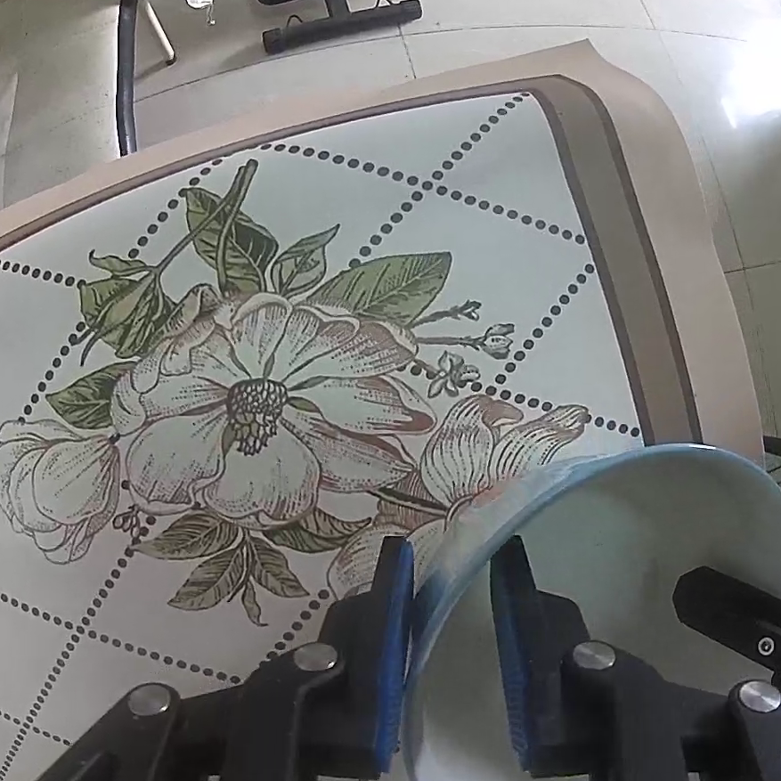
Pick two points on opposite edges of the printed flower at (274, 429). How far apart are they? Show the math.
Real size ≈ 6.6 cm
Edges: (245, 297), (295, 519)
Size in pixels = √((295 − 245)² + (519 − 297)²) = 228 px
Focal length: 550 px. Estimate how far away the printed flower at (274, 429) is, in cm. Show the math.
Distance from the camera = focal length × real size ÷ size in pixels = 550 × 6.6 ÷ 228 = 15.9 cm
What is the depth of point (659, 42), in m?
0.933
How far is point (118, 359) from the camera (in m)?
0.141
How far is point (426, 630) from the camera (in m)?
0.095
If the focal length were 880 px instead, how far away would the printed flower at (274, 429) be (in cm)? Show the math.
Distance from the camera = focal length × real size ÷ size in pixels = 880 × 6.6 ÷ 228 = 25.5 cm
